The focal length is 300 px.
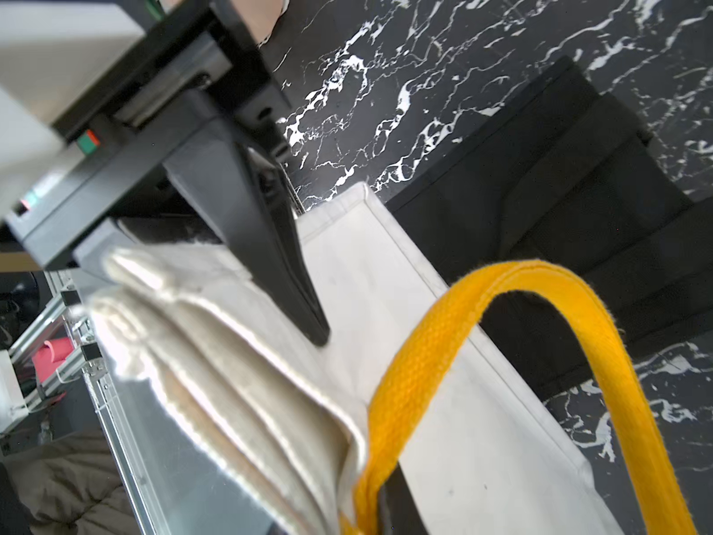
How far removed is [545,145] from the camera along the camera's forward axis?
30.3 cm

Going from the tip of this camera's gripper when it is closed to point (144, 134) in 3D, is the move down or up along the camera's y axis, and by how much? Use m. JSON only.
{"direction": "up", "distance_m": 0.086}

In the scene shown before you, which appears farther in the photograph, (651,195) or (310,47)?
(310,47)

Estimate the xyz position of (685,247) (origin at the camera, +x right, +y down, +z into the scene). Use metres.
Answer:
(0.288, -0.016, 0.266)

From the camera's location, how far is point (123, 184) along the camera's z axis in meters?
0.083

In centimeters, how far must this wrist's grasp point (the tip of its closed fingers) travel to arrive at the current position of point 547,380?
29.8

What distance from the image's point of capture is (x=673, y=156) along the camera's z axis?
0.906ft

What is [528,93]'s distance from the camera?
12.08 inches

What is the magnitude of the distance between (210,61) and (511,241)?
303mm

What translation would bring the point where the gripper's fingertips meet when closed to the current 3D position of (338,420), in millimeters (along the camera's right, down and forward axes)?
(-4, -16, -20)

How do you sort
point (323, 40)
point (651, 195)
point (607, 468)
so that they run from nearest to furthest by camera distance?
1. point (651, 195)
2. point (607, 468)
3. point (323, 40)

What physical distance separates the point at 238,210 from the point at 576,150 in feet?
1.035

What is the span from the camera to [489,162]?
32.3 cm

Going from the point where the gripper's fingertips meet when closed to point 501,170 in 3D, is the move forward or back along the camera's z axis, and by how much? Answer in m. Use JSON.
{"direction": "forward", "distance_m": 0.224}

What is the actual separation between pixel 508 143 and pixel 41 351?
0.939m

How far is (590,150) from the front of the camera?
27.5 cm

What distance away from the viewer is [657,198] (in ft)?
0.894

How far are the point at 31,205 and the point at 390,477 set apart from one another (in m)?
0.118

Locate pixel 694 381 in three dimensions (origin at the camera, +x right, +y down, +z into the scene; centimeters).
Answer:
(30.8, 9.7, 27.5)

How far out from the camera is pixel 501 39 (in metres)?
0.320

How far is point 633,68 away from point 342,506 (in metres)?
0.406

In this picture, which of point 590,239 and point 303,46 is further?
point 303,46

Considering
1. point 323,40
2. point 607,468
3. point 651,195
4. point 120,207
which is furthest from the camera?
point 323,40

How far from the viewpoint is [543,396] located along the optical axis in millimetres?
311

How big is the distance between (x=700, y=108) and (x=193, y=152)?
40.6 cm

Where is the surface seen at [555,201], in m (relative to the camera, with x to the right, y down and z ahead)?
(0.193, -0.060, 0.293)

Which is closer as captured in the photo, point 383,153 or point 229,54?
point 229,54
